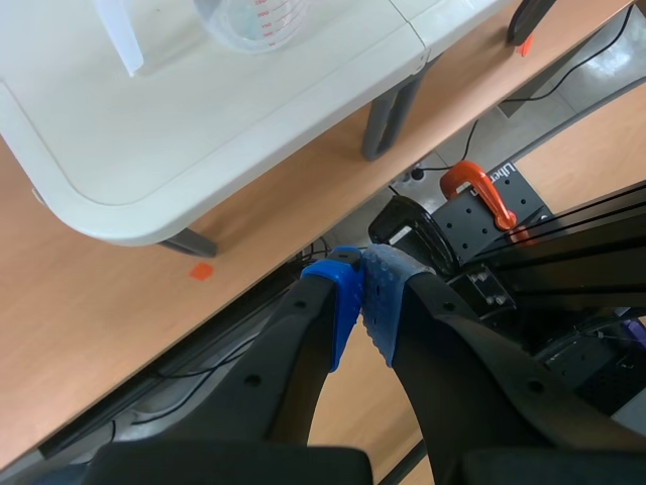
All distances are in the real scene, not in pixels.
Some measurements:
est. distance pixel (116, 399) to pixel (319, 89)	59 cm
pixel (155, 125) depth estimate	26 cm
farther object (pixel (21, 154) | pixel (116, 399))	pixel (116, 399)
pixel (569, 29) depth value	52 cm
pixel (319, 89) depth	27 cm
